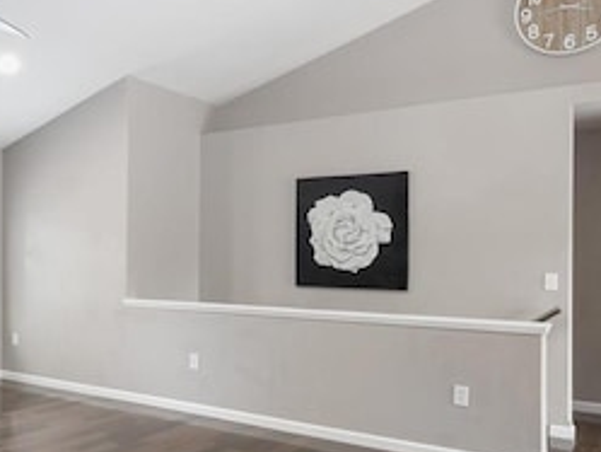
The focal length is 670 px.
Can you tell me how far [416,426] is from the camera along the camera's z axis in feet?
15.6

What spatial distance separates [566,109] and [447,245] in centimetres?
125

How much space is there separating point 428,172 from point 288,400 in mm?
2209

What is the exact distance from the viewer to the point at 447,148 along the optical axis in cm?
592

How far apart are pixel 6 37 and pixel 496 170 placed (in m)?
3.86

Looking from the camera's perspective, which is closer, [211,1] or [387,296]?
[211,1]

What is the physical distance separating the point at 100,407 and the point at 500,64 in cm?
420

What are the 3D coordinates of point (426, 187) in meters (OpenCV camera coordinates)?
(0.94, -0.30, 5.98)

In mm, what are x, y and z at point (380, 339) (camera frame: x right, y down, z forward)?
(496, 800, 4922)

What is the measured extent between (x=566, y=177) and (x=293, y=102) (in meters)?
2.33

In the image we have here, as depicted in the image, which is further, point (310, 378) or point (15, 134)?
point (15, 134)

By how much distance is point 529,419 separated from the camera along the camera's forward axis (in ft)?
14.7

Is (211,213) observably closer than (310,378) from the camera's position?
No

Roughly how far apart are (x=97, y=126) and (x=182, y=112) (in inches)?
36.8

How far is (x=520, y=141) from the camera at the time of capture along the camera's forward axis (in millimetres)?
5689

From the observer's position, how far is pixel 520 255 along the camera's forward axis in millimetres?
5652

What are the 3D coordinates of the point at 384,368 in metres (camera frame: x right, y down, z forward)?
(0.53, 0.99, 4.88)

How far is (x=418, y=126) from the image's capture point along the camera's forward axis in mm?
6023

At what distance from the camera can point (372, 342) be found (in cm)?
494

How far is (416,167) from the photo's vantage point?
6.02 meters

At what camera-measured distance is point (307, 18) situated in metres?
5.72
